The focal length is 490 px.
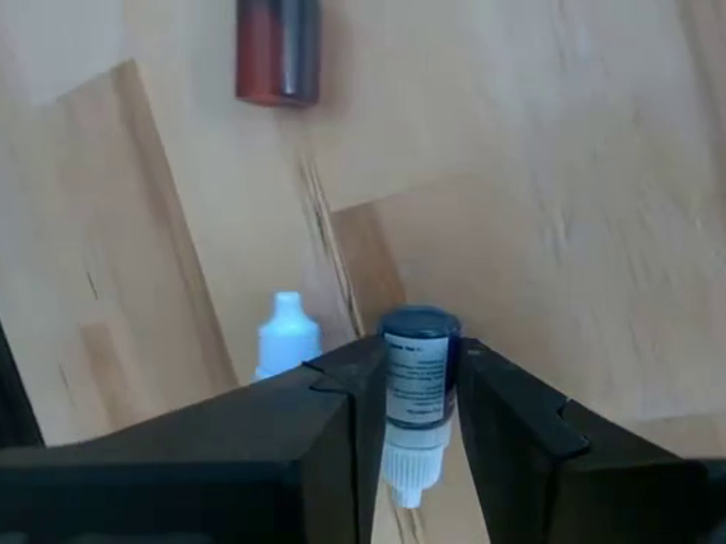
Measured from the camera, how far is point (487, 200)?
9.1 cm

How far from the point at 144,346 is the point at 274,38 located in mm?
79

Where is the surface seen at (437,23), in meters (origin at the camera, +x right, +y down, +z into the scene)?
(0.013, -0.044, 0.087)

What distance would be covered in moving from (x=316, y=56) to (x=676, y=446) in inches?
4.00

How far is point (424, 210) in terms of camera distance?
9.4 cm

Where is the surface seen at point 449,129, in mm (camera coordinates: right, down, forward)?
(16, -26, 90)

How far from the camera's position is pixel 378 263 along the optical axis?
0.320ft

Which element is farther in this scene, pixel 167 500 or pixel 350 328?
pixel 350 328

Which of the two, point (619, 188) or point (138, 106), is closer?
point (619, 188)

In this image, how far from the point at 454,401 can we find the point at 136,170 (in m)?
0.086

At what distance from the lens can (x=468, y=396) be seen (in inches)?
3.61

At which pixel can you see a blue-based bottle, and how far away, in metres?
(415,377), 0.093 metres

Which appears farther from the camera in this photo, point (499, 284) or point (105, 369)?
point (105, 369)

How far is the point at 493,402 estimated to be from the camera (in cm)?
7.8

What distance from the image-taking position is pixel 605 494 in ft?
0.157

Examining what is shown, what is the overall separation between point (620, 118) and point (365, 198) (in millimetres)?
47

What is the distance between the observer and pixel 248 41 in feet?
0.310

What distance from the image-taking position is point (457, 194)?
0.093 m
